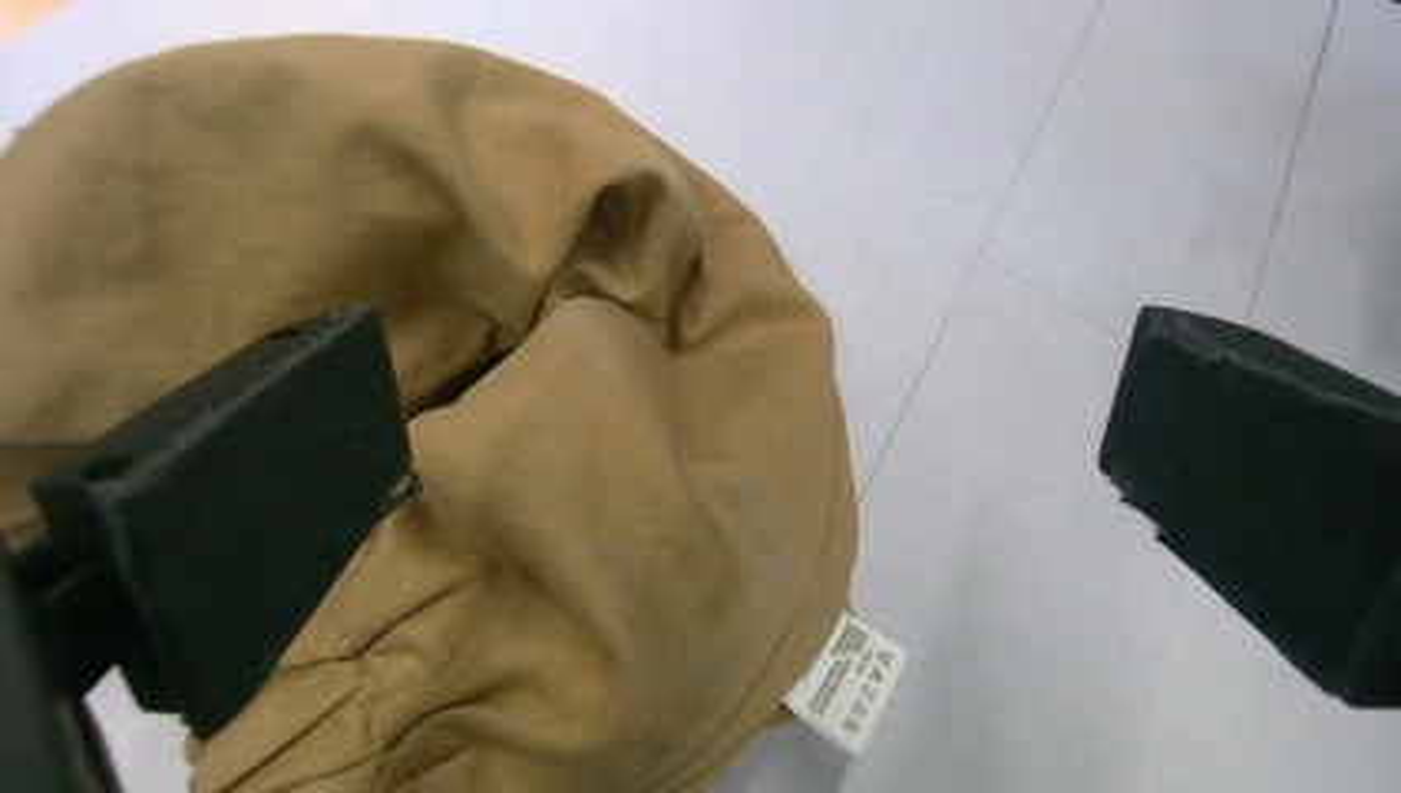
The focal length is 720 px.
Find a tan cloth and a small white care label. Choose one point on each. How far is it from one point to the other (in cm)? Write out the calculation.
Tan cloth: at (546, 411), depth: about 13.2 cm
Small white care label: at (847, 682), depth: about 14.4 cm
Gap across the image: about 8.0 cm
Depth gap = 14.4 - 13.2 = 1.2 cm
Total distance = sqrt(gap across the image^2 + depth gap^2) = sqrt(8.0^2 + 1.2^2) = 8.1 cm
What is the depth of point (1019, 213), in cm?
25.1
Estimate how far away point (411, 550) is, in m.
0.14
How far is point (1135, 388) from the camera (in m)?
0.08
